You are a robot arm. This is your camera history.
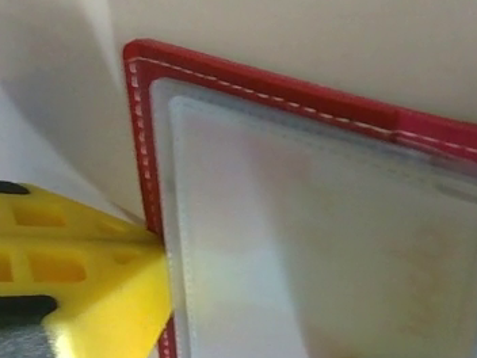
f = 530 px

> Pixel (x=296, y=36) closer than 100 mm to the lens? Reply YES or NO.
YES
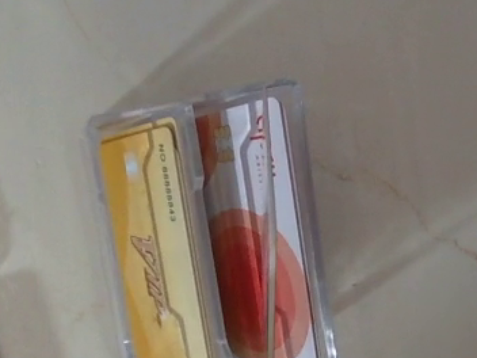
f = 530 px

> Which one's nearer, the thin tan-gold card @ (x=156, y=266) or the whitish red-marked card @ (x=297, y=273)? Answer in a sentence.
The whitish red-marked card is the nearer one.
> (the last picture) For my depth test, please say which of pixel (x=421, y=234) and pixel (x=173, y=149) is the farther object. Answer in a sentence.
It's pixel (x=421, y=234).
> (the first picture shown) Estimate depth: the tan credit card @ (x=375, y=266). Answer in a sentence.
It's about 78 mm away.
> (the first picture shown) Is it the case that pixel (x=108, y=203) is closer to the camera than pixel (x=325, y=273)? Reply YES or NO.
NO
